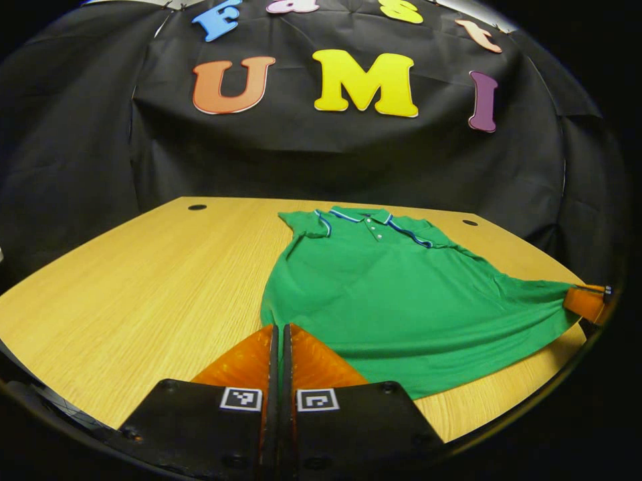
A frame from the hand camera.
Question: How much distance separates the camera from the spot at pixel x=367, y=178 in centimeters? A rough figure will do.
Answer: 65cm.

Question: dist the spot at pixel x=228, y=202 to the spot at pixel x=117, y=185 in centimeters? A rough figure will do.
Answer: 49cm.

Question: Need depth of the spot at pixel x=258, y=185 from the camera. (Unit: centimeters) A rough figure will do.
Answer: 65cm.

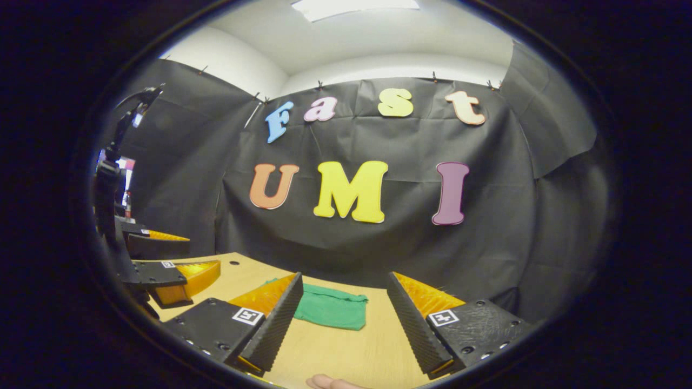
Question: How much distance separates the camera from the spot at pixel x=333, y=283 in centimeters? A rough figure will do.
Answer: 73cm.

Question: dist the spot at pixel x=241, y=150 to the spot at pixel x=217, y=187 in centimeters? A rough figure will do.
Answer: 35cm.

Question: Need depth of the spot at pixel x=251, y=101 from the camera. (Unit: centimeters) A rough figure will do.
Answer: 110cm.

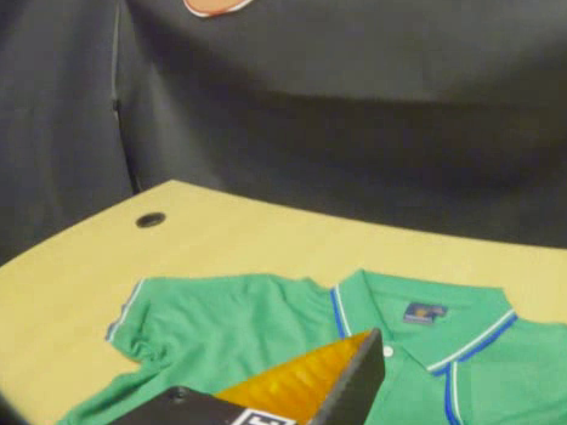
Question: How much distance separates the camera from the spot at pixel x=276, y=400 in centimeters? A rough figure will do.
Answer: 11cm.

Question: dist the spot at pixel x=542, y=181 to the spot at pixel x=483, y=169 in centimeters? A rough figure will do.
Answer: 8cm.

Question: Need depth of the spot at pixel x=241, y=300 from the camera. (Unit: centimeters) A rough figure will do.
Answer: 41cm.

